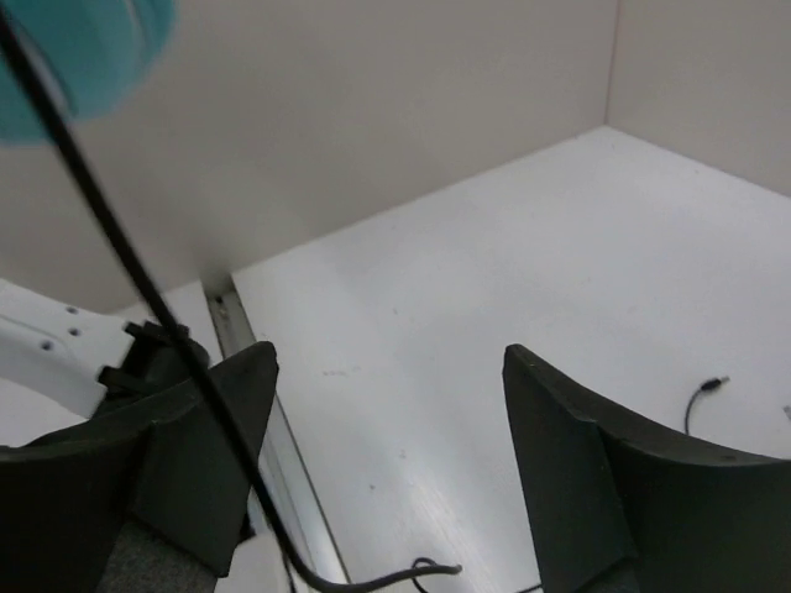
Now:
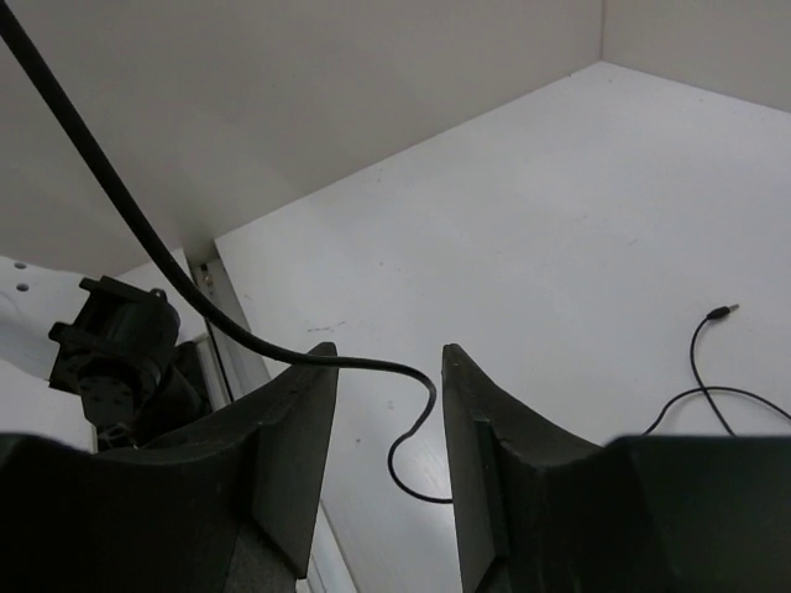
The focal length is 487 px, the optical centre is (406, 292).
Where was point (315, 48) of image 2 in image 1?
[344, 103]
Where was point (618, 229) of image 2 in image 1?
[620, 294]
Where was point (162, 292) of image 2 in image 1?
[186, 328]
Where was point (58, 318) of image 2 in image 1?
[105, 361]
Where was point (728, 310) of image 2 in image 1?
[719, 382]
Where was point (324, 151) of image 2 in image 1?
[342, 196]
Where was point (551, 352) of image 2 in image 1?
hidden
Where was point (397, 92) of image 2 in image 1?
[415, 145]
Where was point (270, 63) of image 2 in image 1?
[300, 114]
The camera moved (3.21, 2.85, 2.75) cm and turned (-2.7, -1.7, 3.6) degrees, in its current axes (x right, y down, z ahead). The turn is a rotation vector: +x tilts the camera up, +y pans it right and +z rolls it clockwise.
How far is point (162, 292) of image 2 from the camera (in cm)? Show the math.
In image 1: (186, 328)
Lens distortion: small
With the camera's turn undone = (186, 328) rotated by (2.7, 1.7, -3.6) degrees = (206, 318)
Shift in x = 206 − 162 = 44 px
Pixels from centre = 206 − 406 = -200 px
Depth = (focal length × move right − pixels from centre × move ahead) ÷ shift = (487 × 3.21 − (-200) × 2.75) ÷ 44 = (1563.27 − (-550)) ÷ 44 = 2113.27 ÷ 44 = 48.0 cm
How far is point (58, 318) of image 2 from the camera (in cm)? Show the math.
In image 1: (105, 361)
Lens distortion: small
With the camera's turn undone = (105, 361) rotated by (2.7, 1.7, -3.6) degrees = (130, 355)
Shift in x = 130 − 58 = 72 px
Pixels from centre = 130 − 406 = -276 px
Depth = (focal length × move right − pixels from centre × move ahead) ÷ shift = (487 × 3.21 − (-276) × 2.75) ÷ 72 = (1563.27 − (-759)) ÷ 72 = 2322.27 ÷ 72 = 32.3 cm
